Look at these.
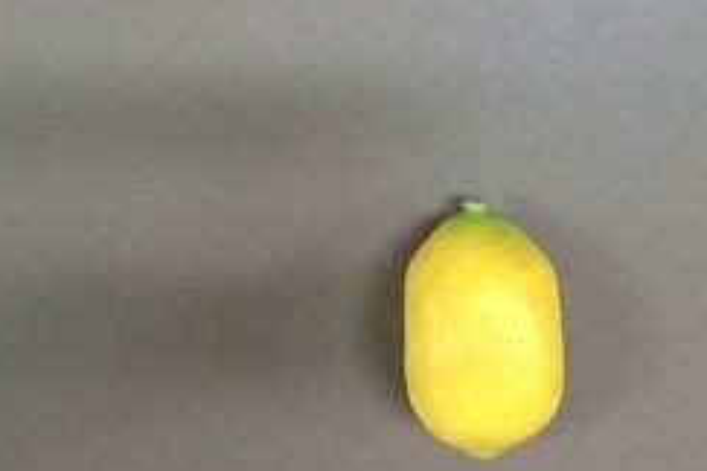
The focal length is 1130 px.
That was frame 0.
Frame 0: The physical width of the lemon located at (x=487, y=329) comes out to 2.2 inches.
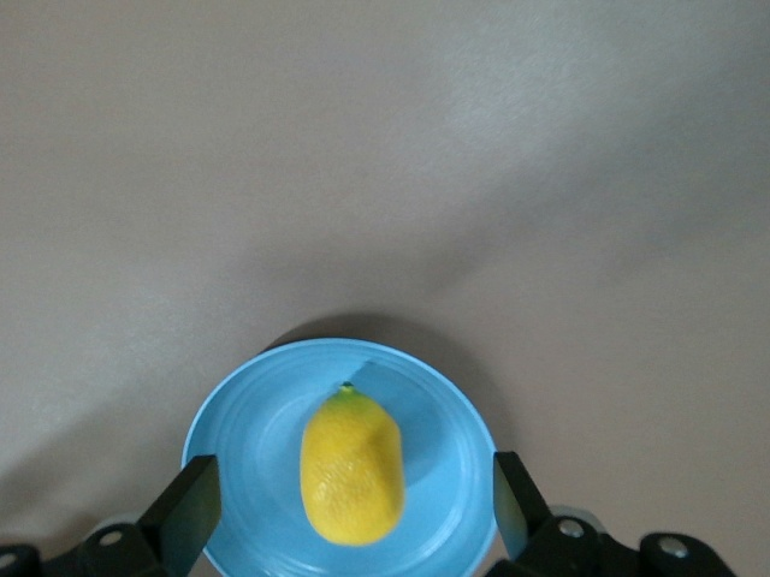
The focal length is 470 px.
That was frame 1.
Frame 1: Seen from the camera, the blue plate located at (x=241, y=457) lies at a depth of 11.8 inches.
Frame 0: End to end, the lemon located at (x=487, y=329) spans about 3.6 inches.
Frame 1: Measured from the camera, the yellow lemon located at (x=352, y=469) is 9.5 inches away.
